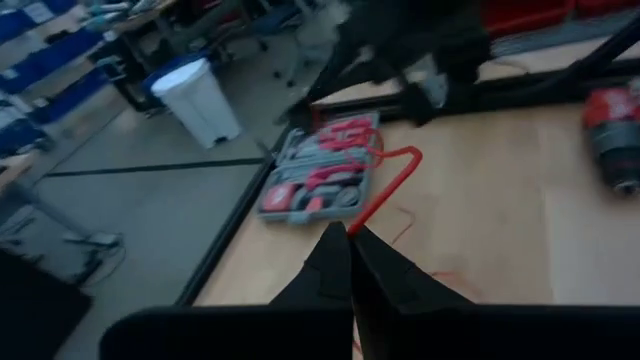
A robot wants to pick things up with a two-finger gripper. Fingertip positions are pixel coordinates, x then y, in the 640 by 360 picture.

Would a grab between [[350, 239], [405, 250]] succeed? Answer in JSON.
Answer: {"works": true}

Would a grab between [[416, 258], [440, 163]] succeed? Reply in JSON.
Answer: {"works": false, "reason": "slips"}

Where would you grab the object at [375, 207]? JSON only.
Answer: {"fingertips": [[385, 206], [422, 211]]}

